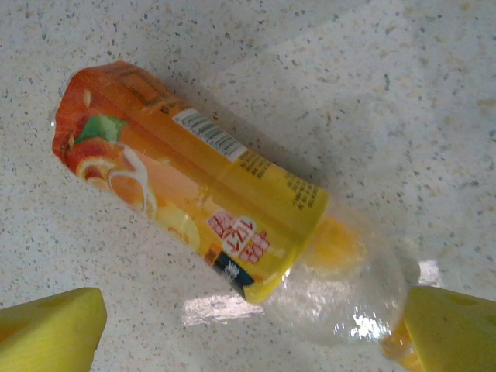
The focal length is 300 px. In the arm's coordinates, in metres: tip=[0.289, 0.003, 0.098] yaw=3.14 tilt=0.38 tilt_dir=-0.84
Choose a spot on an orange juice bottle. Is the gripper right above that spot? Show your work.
Orange juice bottle: at (300, 255)
Going straight down, the gripper lands at: (270, 266)
Offset right in the picture ≈ 0.011 m
Offset up in the picture ≈ 0.004 m
Picture right, in the arm's axes = (cos(yaw), sin(yaw)) = (cos(3.14), sin(3.14)) = (-1.000, 0.002)
Picture up, in the arm's axes = (-sin(yaw), cos(yaw)) = (-0.002, -1.000)
Move = offset right · picture right + offset up · picture up = 0.011 · (-1.000, 0.002) + 0.004 · (-0.002, -1.000) = (-0.011, -0.004) m
Target = tip + move = (0.289, 0.003) + (-0.011, -0.004) = (0.278, -0.001) m
Distance to move = √((-0.011)² + (-0.004)²) = 0.012 m
Lined up (within 0.02 m)? 0.012 < 0.02, so yes
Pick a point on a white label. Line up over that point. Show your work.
White label: at (190, 119)
Going straight down, the gripper lands at: (270, 266)
Offset right in the picture ≈ -0.041 m
Offset up in the picture ≈ 0.057 m
Picture right, in the arm's axes = (cos(yaw), sin(yaw)) = (cos(3.14), sin(3.14)) = (-1.000, 0.002)
Picture up, in the arm's axes = (-sin(yaw), cos(yaw)) = (-0.002, -1.000)
Move = offset right · picture right + offset up · picture up = -0.041 · (-1.000, 0.002) + 0.057 · (-0.002, -1.000) = (0.041, -0.057) m
Target = tip + move = (0.289, 0.003) + (0.041, -0.057) = (0.330, -0.054) m
Distance to move = √(0.041² + (-0.057)²) = 0.070 m
Lined up before moving (within 0.02 m)? 0.070 ≥ 0.02, so no
